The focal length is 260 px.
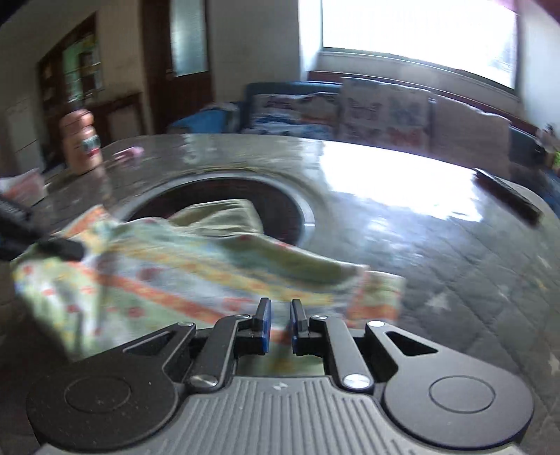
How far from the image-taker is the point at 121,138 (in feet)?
8.16

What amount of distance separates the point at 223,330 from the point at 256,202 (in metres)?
0.24

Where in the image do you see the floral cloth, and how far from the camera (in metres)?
[157,273], 0.185 metres

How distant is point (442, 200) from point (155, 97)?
2.85m

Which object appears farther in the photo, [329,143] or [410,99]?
[410,99]

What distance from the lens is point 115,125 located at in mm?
2382

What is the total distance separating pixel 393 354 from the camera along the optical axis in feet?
0.21

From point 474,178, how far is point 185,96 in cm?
266.1

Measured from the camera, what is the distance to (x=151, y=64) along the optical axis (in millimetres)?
1967

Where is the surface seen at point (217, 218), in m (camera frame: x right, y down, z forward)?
(-0.061, -0.023, 0.245)

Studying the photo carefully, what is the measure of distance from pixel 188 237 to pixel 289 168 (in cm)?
22.6

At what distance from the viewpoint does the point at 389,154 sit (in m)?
0.46

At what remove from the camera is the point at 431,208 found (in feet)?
0.96

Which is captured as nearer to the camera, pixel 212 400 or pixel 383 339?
pixel 212 400

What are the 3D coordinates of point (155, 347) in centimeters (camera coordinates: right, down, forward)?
(-4.0, 3.4, 7.2)

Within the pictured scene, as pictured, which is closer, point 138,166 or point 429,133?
point 138,166

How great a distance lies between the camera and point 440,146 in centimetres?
134.7

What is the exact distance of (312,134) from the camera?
1496 mm
